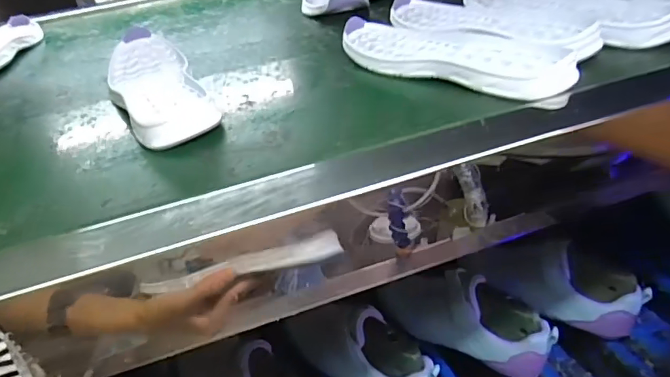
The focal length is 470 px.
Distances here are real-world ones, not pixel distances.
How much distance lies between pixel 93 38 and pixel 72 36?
0.135 feet

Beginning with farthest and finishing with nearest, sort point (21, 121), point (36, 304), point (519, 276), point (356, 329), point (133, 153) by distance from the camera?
point (519, 276) → point (356, 329) → point (36, 304) → point (21, 121) → point (133, 153)

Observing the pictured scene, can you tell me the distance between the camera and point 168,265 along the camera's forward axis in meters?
0.67

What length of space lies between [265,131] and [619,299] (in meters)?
0.51

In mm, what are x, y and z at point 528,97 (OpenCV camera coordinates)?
(148, -71, 381)

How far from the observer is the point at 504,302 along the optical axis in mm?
589

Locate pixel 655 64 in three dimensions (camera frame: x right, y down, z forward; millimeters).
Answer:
(270, -107, 431)

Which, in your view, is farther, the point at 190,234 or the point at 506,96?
the point at 506,96

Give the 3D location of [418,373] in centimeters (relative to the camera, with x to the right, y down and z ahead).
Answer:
(8.8, 20.1, 54.6)

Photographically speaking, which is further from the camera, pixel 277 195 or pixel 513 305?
pixel 513 305

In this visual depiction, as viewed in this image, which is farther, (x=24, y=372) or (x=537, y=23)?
(x=537, y=23)

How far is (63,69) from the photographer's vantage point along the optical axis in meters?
0.55

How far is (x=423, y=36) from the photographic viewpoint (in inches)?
19.74

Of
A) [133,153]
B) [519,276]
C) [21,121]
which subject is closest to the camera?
[133,153]

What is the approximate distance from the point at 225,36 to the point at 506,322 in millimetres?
491

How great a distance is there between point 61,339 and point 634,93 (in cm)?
59.7

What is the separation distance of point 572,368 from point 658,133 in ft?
1.00

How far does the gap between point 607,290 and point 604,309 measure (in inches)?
0.92

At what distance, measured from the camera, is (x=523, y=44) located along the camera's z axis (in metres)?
0.45

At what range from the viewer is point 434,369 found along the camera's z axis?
21.08 inches

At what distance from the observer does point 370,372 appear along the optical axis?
0.56m

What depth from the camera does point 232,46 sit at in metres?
0.56

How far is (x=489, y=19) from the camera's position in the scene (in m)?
0.53
